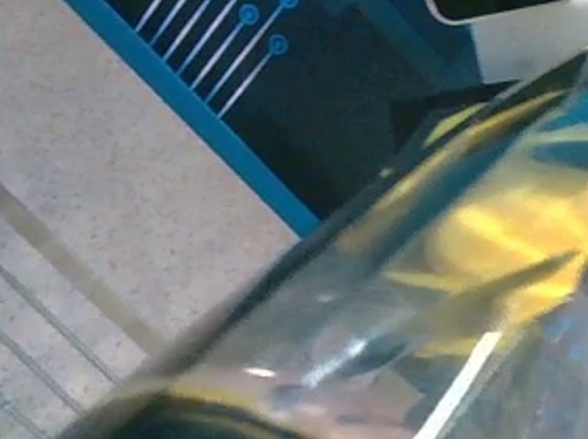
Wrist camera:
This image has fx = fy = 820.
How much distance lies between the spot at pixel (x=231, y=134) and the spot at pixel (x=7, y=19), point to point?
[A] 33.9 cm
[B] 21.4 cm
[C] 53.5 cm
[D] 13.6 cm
[B] 21.4 cm

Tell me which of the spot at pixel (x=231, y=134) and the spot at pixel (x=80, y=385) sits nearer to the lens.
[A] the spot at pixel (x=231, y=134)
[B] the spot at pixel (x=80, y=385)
[B] the spot at pixel (x=80, y=385)

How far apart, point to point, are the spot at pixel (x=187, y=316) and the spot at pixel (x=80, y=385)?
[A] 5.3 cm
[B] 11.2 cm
[B] 11.2 cm

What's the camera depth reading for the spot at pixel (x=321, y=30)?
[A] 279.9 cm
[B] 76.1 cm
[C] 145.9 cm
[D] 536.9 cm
[B] 76.1 cm

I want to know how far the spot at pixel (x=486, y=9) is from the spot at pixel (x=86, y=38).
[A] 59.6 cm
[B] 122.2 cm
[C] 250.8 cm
[A] 59.6 cm

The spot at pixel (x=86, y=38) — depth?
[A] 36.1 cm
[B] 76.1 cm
[B] 76.1 cm

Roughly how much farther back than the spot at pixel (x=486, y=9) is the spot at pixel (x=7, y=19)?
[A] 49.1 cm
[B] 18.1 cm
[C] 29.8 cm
[A] 49.1 cm

